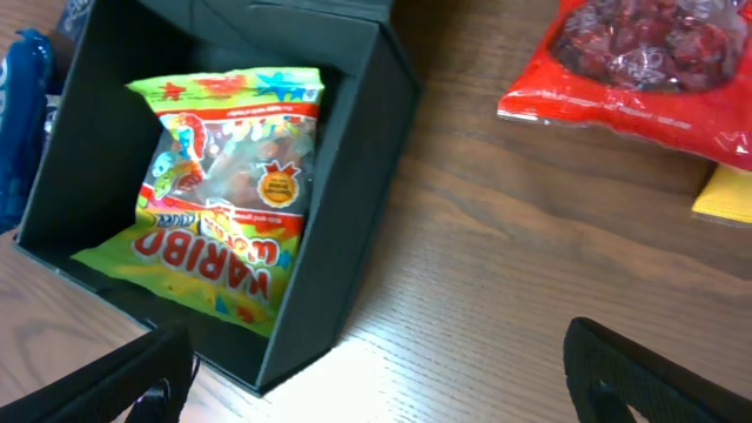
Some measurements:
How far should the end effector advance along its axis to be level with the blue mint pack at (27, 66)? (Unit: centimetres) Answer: 27.2 centimetres
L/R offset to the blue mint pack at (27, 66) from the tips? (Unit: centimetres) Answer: 29.8 centimetres left
